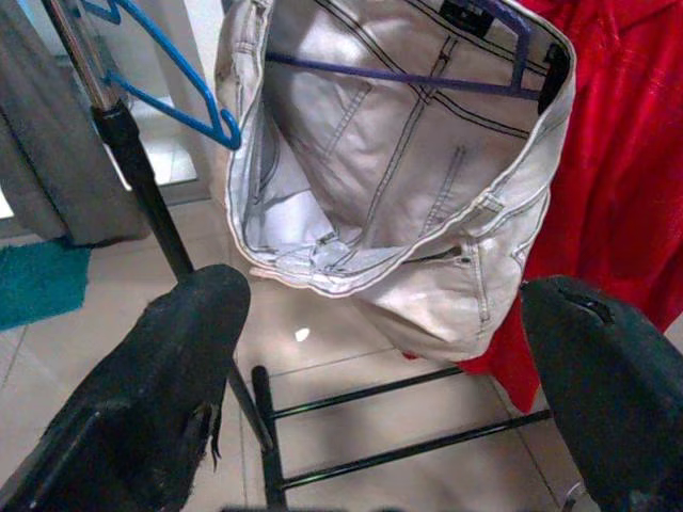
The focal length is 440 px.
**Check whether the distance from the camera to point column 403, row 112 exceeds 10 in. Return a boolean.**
True

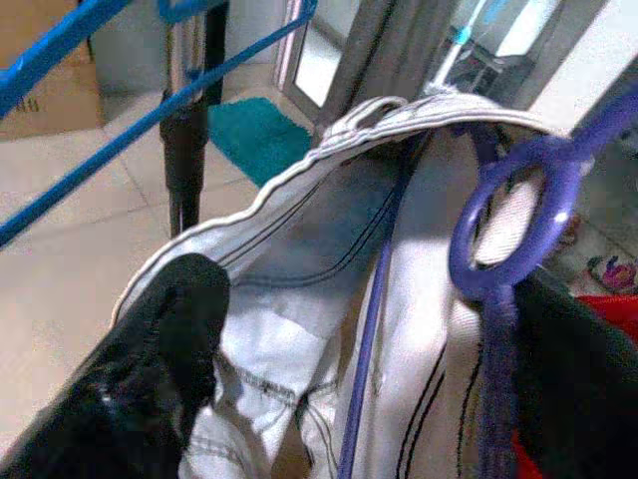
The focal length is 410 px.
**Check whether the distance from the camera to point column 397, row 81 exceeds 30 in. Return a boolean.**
True

